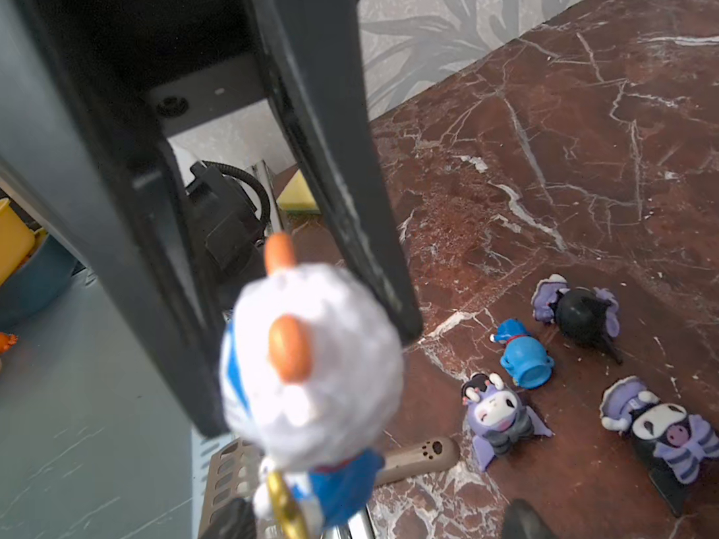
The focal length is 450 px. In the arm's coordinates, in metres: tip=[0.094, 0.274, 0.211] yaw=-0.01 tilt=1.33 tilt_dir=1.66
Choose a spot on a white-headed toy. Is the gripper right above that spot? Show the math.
White-headed toy: pixel (310, 347)
Spot straight below the gripper: (366, 518)
Error right in the picture ≈ 0.013 m (measured parallel to the ground, though from here the point appears left of the landing spot)
Error up in the picture ≈ -0.001 m
Picture right, in the arm's axes = (cos(yaw), sin(yaw)) = (cos(-0.01), sin(-0.01)) = (1.000, -0.010)
Picture up, in the arm's axes = (-sin(yaw), cos(yaw)) = (0.010, 1.000)
Move = error right × picture right + error up × picture up = 0.013 × (1.000, -0.010) + (-0.001) × (0.010, 1.000) = (0.013, -0.001) m
Target = tip + move = (0.094, 0.274) + (0.013, -0.001) = (0.107, 0.273) m
Distance to move = √(0.013² + (-0.001)²) = 0.013 m
Lined up (within 0.02 m)? 0.013 < 0.02, so yes
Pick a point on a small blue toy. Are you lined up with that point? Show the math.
Small blue toy: pixel (526, 361)
Spot straight below the gripper: (366, 518)
Error right in the picture ≈ 0.048 m
Error up in the picture ≈ 0.145 m
Picture right, in the arm's axes = (cos(yaw), sin(yaw)) = (cos(-0.01), sin(-0.01)) = (1.000, -0.010)
Picture up, in the arm's axes = (-sin(yaw), cos(yaw)) = (0.010, 1.000)
Move = error right × picture right + error up × picture up = 0.048 × (1.000, -0.010) + 0.145 × (0.010, 1.000) = (0.049, 0.145) m
Target = tip + move = (0.094, 0.274) + (0.049, 0.145) = (0.143, 0.419) m
Distance to move = √(0.049² + 0.145²) = 0.153 m
Lined up (within 0.02 m)? 0.153 ≥ 0.02, so no
